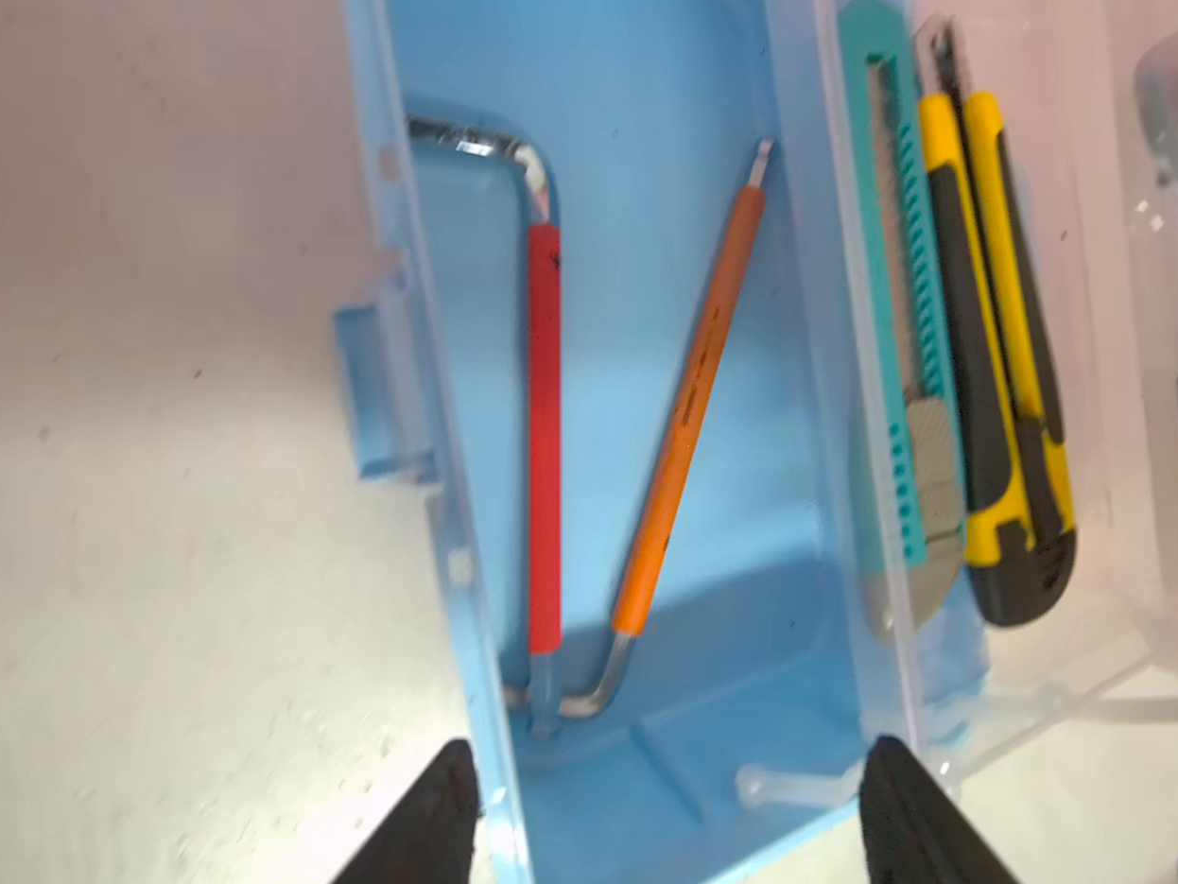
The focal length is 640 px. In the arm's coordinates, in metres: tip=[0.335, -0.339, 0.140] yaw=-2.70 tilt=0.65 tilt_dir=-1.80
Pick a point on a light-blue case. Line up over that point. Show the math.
Light-blue case: at (636, 110)
Where the gripper would land: (492, 598)
Gap right in the image ≈ 0.048 m
Gap up in the image ≈ 0.160 m
Image right, in the arm's axes = (cos(yaw), sin(yaw)) = (cos(-2.70), sin(-2.70)) = (-0.904, -0.427)
Image up, in the arm's axes = (-sin(yaw), cos(yaw)) = (0.427, -0.904)
Move = gap right × image right + gap up × image up = 0.048 × (-0.904, -0.427) + 0.160 × (0.427, -0.904) = (0.025, -0.165) m
Goal = tip + move = (0.335, -0.339) + (0.025, -0.165) = (0.360, -0.504) m
Length of the move = √(0.025² + (-0.165)²) = 0.167 m
Lined up before the move (within 0.02 m)? 0.167 ≥ 0.02, so no
